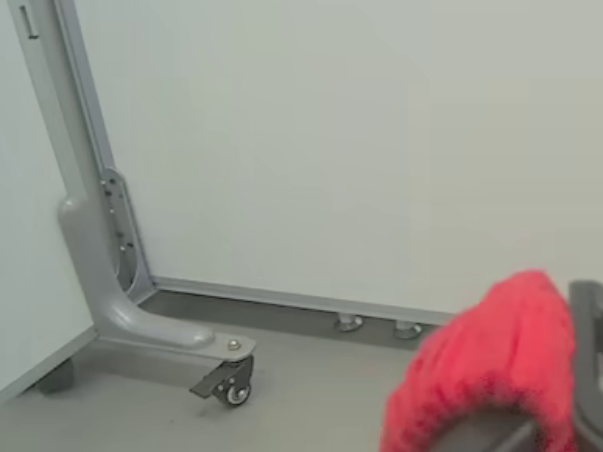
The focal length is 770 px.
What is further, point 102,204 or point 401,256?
point 102,204

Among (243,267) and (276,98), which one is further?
(243,267)

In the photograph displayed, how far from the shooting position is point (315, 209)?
999 millimetres

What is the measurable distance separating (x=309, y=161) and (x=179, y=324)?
10.28 inches

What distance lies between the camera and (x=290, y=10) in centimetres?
90.0

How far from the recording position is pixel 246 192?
104.0cm

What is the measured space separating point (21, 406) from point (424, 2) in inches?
28.60

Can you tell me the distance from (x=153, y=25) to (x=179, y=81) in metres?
0.070

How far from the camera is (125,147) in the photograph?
110.3 centimetres

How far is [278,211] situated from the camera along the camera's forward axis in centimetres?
102.8

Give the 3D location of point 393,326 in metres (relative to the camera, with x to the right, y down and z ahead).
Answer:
(0.130, 0.146, 1.107)

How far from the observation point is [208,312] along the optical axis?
118.5 centimetres

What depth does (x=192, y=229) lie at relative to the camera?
1.110m

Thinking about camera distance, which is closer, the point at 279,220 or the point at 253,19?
the point at 253,19

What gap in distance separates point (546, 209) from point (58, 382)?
675mm

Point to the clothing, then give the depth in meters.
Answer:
(496,357), 0.088 meters

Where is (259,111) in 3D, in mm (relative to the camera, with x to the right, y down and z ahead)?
(-46, -137, 977)

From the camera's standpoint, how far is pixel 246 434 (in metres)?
0.958
